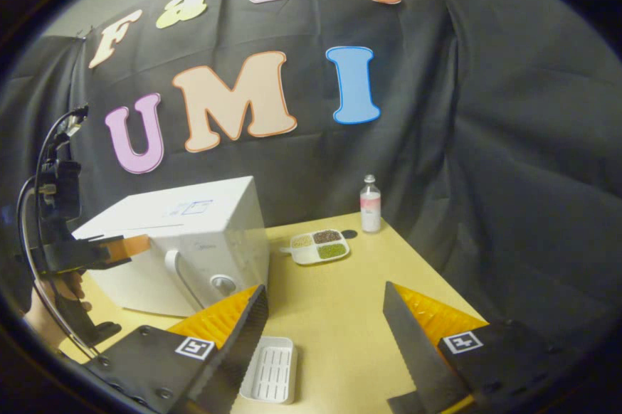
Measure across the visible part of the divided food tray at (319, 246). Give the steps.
Actual span ≈ 16.4 cm
Edge pixels: (287, 253), (347, 242)
Span in the image = √((347 − 287)² + (253 − 242)²) = 61 px
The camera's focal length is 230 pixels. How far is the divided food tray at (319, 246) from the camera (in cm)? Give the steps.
Depth = focal length × actual span / span in the image = 230 × 16.4 / 61 = 61.8 cm
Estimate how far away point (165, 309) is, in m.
0.338
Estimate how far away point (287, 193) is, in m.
0.738
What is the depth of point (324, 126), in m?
0.672
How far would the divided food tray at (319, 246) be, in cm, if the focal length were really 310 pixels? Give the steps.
Depth = focal length × actual span / span in the image = 310 × 16.4 / 61 = 83.3 cm
